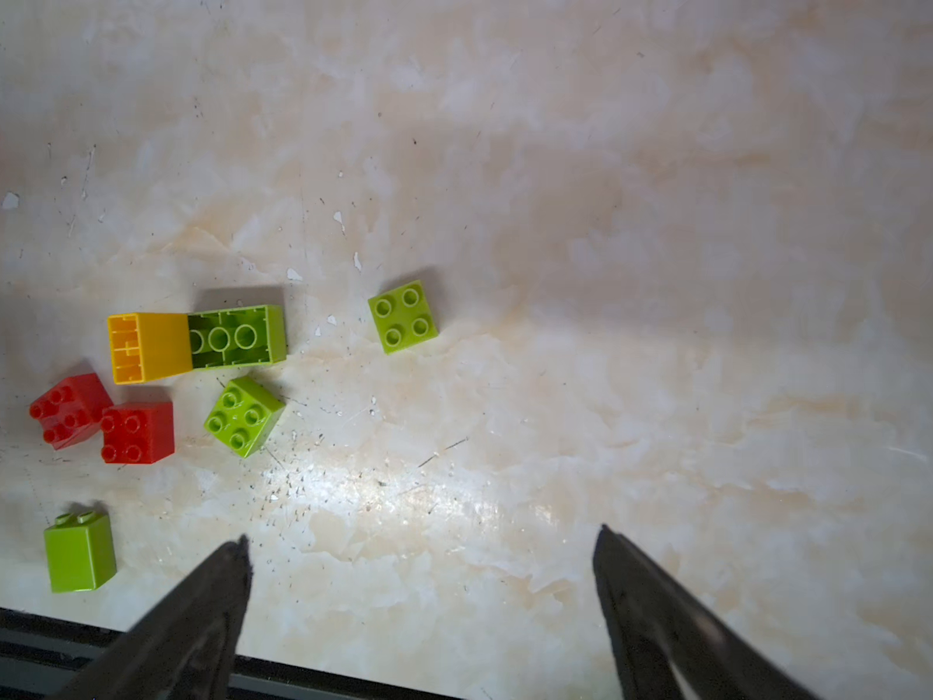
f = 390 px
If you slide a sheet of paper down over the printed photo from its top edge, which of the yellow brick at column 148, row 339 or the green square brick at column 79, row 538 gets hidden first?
the yellow brick
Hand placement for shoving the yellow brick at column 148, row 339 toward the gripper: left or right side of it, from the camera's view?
left
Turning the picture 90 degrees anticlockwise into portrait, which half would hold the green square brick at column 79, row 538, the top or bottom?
bottom
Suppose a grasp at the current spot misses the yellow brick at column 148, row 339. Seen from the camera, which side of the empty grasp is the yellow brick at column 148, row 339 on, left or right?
left
